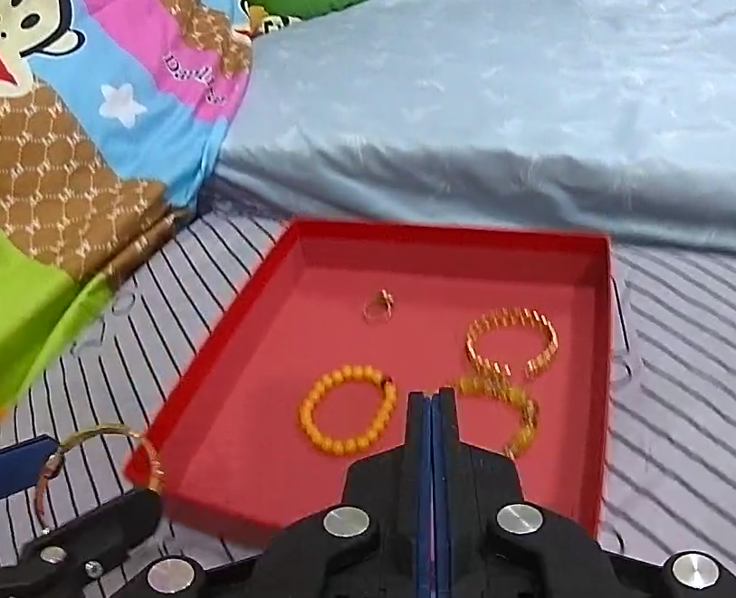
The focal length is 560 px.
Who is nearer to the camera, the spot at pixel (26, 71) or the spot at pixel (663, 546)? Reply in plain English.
The nearer one is the spot at pixel (663, 546).
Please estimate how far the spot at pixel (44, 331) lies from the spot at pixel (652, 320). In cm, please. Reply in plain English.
I'd say 50.9 centimetres.
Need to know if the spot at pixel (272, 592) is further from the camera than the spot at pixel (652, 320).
No
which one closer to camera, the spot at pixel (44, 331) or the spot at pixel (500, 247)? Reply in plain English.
Should be the spot at pixel (500, 247).
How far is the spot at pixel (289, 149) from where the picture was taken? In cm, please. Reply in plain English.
Approximately 57.6 centimetres.
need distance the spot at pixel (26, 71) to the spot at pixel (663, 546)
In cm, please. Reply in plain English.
The distance is about 68.6 centimetres.
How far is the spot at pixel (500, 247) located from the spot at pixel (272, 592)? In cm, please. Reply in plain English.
Around 34.7 centimetres.
